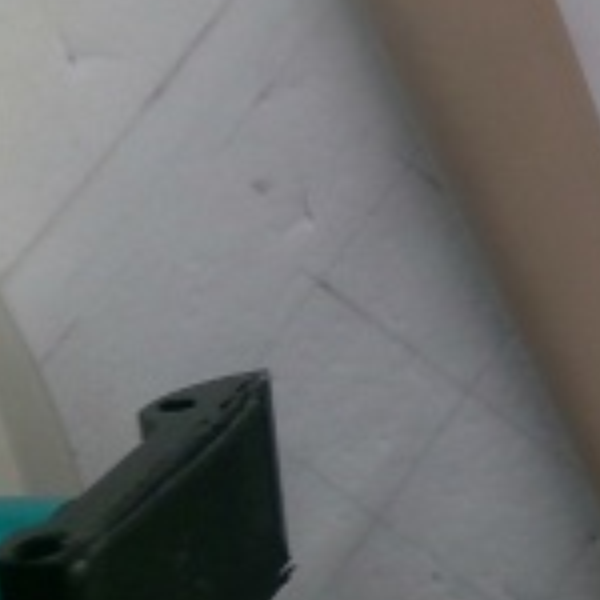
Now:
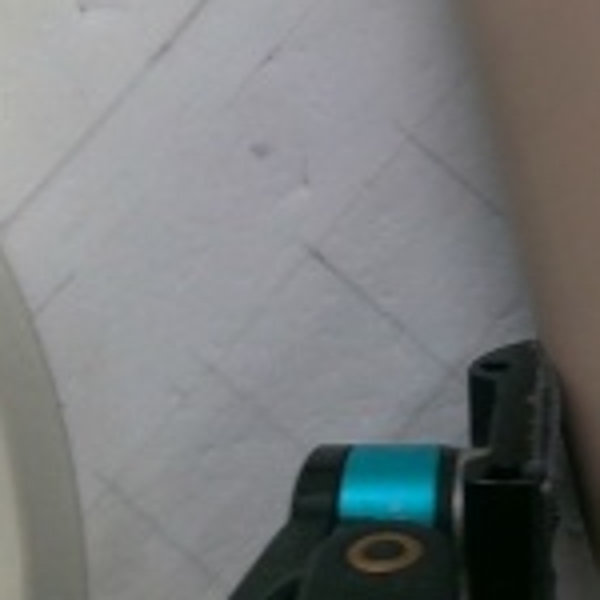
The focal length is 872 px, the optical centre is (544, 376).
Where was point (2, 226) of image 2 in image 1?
[1, 277]
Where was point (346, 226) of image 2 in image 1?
[351, 254]
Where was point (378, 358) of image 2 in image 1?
[392, 382]
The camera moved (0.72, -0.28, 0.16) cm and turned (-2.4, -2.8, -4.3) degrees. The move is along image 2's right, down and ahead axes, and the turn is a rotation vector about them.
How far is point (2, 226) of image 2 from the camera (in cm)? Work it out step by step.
In image 1: (1, 277)
Lens distortion: too large to triangulate
Depth by eye ~ 11.0 cm
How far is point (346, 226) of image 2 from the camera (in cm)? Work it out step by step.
In image 1: (351, 254)
Lens distortion: small
With the camera's turn undone = (351, 254) rotated by (2.4, 2.8, 4.3) degrees = (405, 205)
Shift in x = 405 - 346 = 59 px
Pixels from centre = 405 - 544 = -139 px
Depth = (focal length * move right - pixels from centre * move ahead) / shift = (872 * 0.72 - (-139) * 0.16) / 59 = (627.84 - (-22.24)) / 59 = 650.08 / 59 = 11.0 cm
